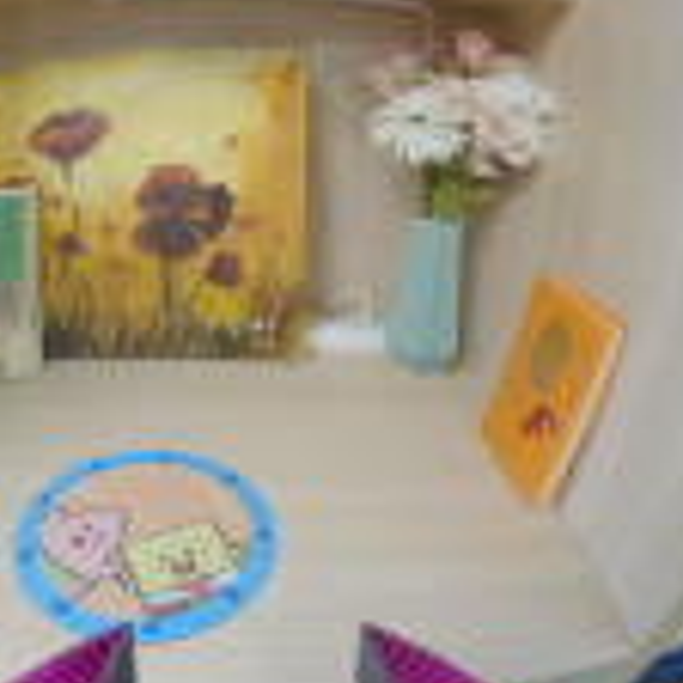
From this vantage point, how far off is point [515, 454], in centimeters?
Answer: Approximately 51.2 centimeters.
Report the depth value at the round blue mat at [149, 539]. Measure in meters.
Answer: 0.384 meters from the camera.
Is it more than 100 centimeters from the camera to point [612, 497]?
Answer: No
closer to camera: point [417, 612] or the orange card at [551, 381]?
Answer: The nearer one is point [417, 612].
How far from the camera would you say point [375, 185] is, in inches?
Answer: Somewhere near 28.2 inches.
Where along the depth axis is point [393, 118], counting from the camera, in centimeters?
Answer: About 56.2 centimeters from the camera.
